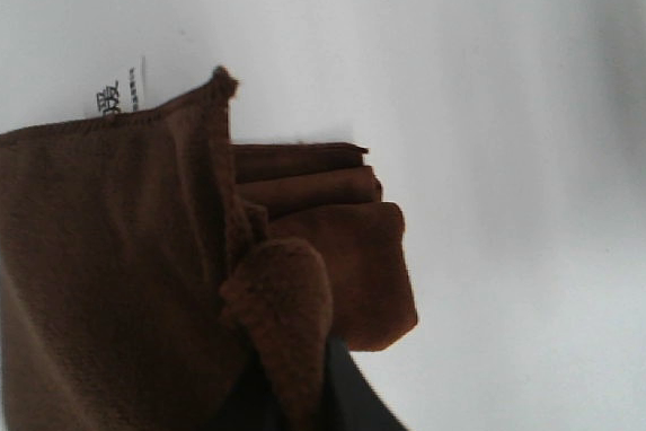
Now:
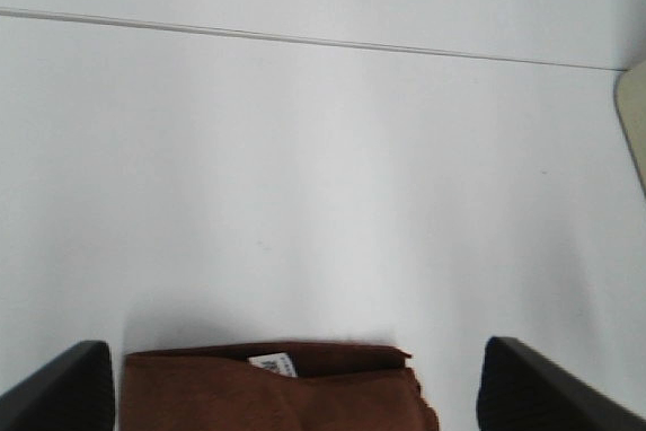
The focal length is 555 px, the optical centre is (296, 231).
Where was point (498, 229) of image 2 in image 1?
[480, 7]
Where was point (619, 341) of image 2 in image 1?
[624, 134]
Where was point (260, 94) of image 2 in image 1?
out of view
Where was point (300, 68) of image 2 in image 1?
out of view
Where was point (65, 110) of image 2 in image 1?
out of view
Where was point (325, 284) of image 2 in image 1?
[266, 80]
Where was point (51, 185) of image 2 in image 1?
out of view
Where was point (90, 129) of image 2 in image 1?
out of view
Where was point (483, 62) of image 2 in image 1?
out of view
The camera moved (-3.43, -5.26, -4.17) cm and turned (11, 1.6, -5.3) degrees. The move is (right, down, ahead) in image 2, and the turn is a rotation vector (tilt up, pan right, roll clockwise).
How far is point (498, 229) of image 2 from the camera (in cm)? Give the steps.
Same point in image 1: (480, 7)
Lens distortion: small
With the camera's turn undone = (480, 7) rotated by (-11, -1.6, 5.3) degrees = (468, 140)
Shift in y = 140 − 229 = -89 px
Pixels from centre = 140 − 231 = -91 px
Depth = (focal length × move down − pixels from centre × move ahead) ÷ shift = (555 × (-5.26) − (-91) × (-4.17)) ÷ (-89) = (-2919.3 − 379.47) ÷ (-89) = -3298.77 ÷ (-89) = 37.1 cm
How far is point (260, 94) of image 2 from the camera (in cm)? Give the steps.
Same point in image 1: out of view, so can't triangulate
Depth by eye ≈ 32.6 cm
